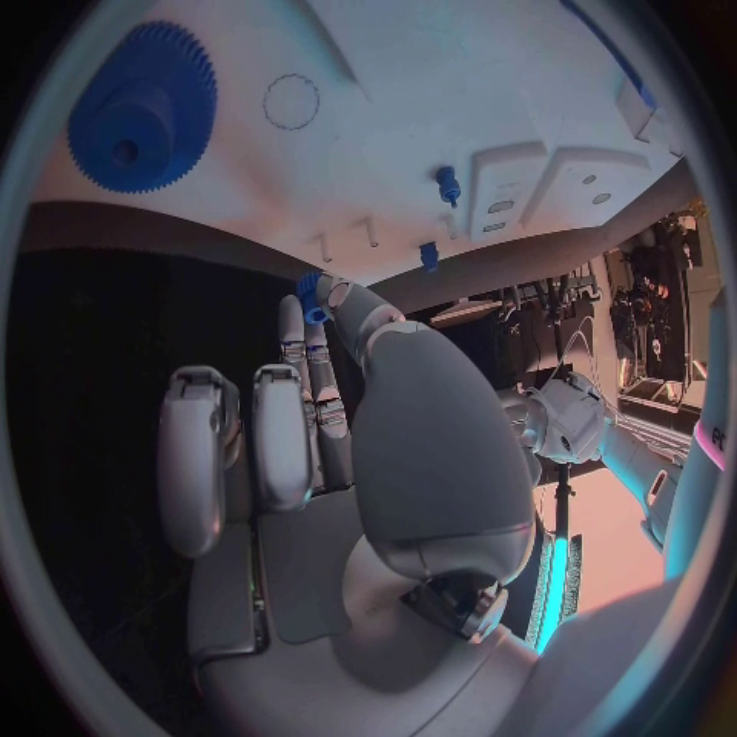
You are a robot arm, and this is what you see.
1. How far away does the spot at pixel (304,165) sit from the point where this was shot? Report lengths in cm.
8.9 cm, roughly.
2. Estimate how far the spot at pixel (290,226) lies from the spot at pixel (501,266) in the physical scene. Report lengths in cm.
About 38.5 cm.
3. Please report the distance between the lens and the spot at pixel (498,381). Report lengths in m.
Its depth is about 2.093 m.
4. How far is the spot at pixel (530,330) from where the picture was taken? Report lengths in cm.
The camera is 115.9 cm from the spot at pixel (530,330).
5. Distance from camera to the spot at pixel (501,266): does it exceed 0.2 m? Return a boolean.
true
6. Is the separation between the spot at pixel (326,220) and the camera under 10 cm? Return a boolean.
false
